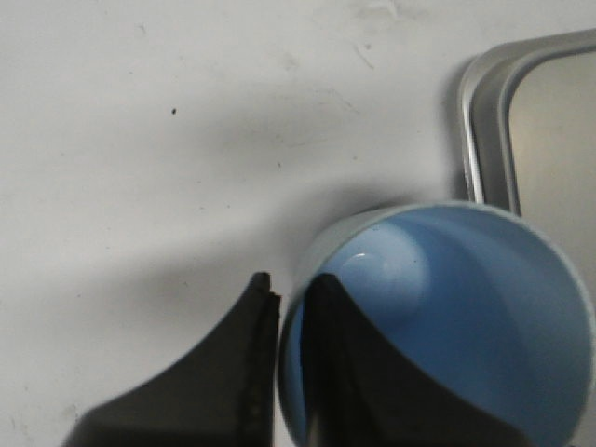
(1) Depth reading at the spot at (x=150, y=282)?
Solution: approximately 17.9 centimeters
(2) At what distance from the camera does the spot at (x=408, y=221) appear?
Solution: approximately 17.9 centimeters
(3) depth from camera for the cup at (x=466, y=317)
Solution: approximately 16.6 centimeters
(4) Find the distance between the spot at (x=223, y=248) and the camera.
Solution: approximately 18.1 centimeters
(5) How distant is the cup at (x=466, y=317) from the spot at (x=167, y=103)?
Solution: approximately 13.7 centimeters
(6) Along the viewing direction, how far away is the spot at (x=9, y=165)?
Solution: approximately 17.2 centimeters
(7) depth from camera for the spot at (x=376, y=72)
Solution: approximately 18.3 centimeters
